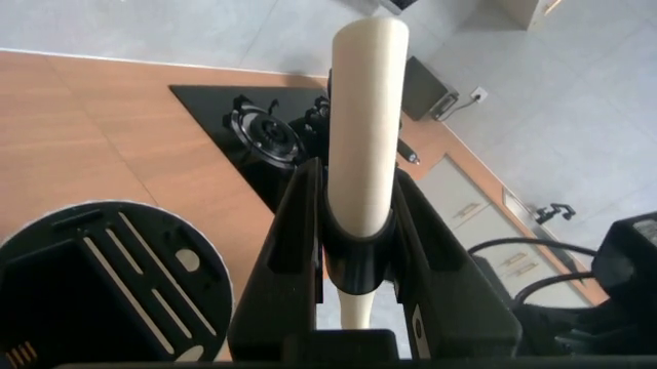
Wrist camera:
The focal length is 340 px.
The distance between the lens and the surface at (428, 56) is 1.75 metres.
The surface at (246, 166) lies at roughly 0.69 metres from the camera.
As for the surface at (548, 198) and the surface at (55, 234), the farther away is the surface at (548, 198).
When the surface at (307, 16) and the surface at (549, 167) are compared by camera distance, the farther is the surface at (549, 167).
